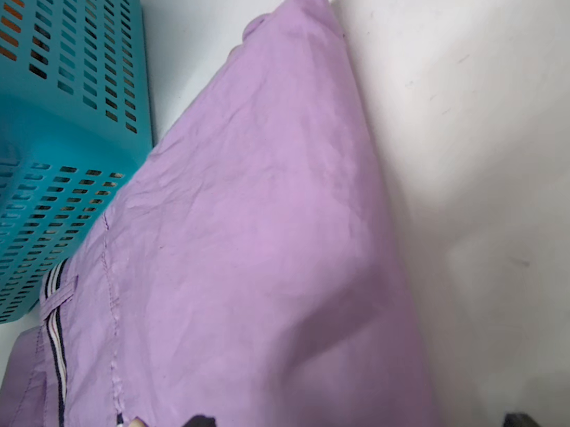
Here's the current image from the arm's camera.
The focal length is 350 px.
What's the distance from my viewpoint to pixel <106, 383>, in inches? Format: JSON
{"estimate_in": 8.0}

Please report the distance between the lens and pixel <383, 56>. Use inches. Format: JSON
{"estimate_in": 5.4}

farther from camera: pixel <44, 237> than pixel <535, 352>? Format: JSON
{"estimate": true}

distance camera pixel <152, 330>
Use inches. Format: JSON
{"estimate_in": 6.9}

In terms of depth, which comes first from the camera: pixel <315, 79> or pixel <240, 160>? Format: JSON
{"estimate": "pixel <315, 79>"}

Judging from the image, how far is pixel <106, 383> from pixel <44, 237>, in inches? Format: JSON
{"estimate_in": 5.3}

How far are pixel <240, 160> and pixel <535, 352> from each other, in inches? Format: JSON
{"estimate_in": 5.0}

